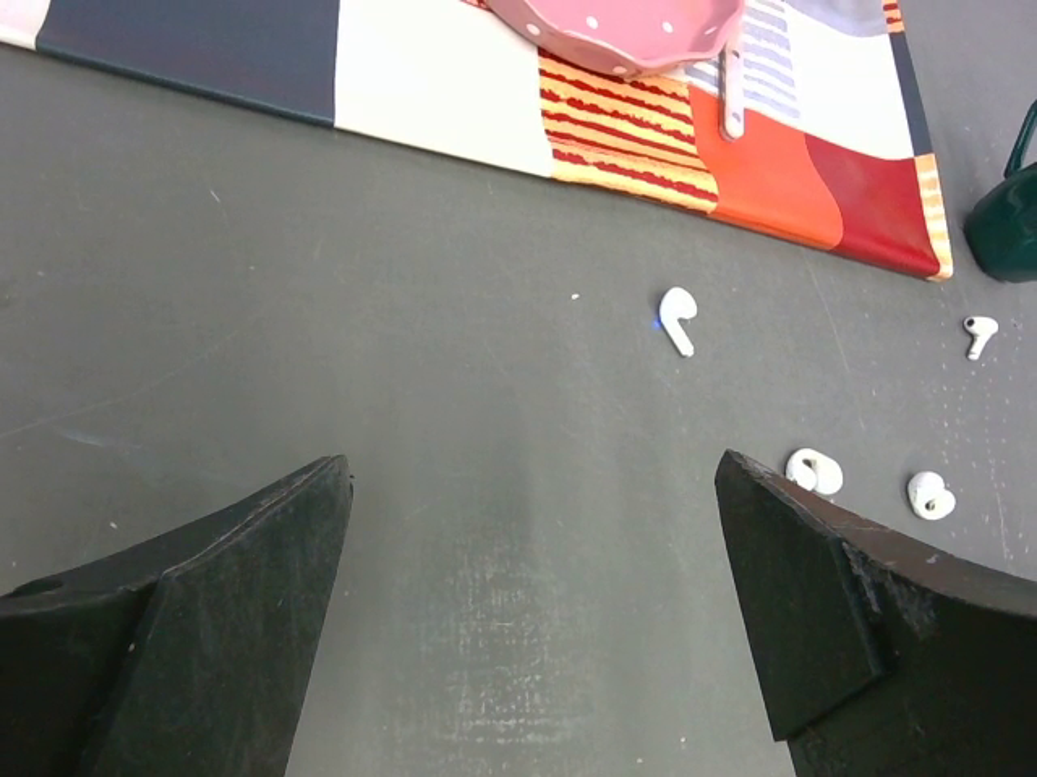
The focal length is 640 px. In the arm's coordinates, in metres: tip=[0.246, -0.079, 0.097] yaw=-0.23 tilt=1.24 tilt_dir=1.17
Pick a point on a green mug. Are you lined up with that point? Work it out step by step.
Green mug: at (1008, 212)
Going straight down, the gripper lands at: (422, 515)
Error right in the image ≈ 0.380 m
Error up in the image ≈ 0.218 m
Image right, in the arm's axes = (cos(yaw), sin(yaw)) = (cos(-0.23), sin(-0.23)) = (0.974, -0.228)
Image up, in the arm's axes = (-sin(yaw), cos(yaw)) = (0.228, 0.974)
Move = error right × image right + error up × image up = 0.380 × (0.974, -0.228) + 0.218 × (0.228, 0.974) = (0.420, 0.126) m
Goal = tip + move = (0.246, -0.079) + (0.420, 0.126) = (0.666, 0.047) m
Distance to move = √(0.420² + 0.126²) = 0.438 m
Lined up (within 0.02 m)? 0.438 ≥ 0.02, so no
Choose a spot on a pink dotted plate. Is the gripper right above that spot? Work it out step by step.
Pink dotted plate: at (616, 33)
Going straight down, the gripper lands at: (422, 515)
Error right in the image ≈ 0.080 m
Error up in the image ≈ 0.243 m
Image right, in the arm's axes = (cos(yaw), sin(yaw)) = (cos(-0.23), sin(-0.23)) = (0.974, -0.228)
Image up, in the arm's axes = (-sin(yaw), cos(yaw)) = (0.228, 0.974)
Move = error right × image right + error up × image up = 0.080 × (0.974, -0.228) + 0.243 × (0.228, 0.974) = (0.133, 0.218) m
Goal = tip + move = (0.246, -0.079) + (0.133, 0.218) = (0.379, 0.139) m
Distance to move = √(0.133² + 0.218²) = 0.255 m
Lined up (within 0.02 m)? 0.255 ≥ 0.02, so no
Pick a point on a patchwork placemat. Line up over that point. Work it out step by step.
Patchwork placemat: at (778, 162)
Going straight down, the gripper lands at: (422, 515)
Error right in the image ≈ 0.194 m
Error up in the image ≈ 0.209 m
Image right, in the arm's axes = (cos(yaw), sin(yaw)) = (cos(-0.23), sin(-0.23)) = (0.974, -0.228)
Image up, in the arm's axes = (-sin(yaw), cos(yaw)) = (0.228, 0.974)
Move = error right × image right + error up × image up = 0.194 × (0.974, -0.228) + 0.209 × (0.228, 0.974) = (0.237, 0.159) m
Goal = tip + move = (0.246, -0.079) + (0.237, 0.159) = (0.483, 0.080) m
Distance to move = √(0.237² + 0.159²) = 0.285 m
Lined up before moving (within 0.02 m)? 0.285 ≥ 0.02, so no
